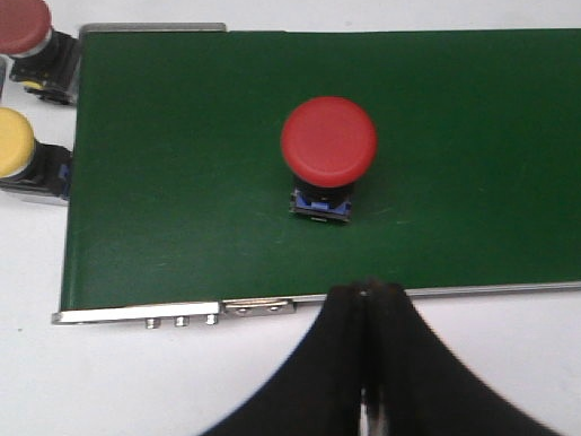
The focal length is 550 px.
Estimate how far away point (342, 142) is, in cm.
23.8
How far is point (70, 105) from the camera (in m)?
0.361
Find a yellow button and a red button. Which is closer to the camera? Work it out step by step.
Yellow button: pixel (16, 130), depth ≈ 28.0 cm
Red button: pixel (329, 134), depth ≈ 23.9 cm
Compare the depths: 23.9 < 28.0
Answer: red button
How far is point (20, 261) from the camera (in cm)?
33.6
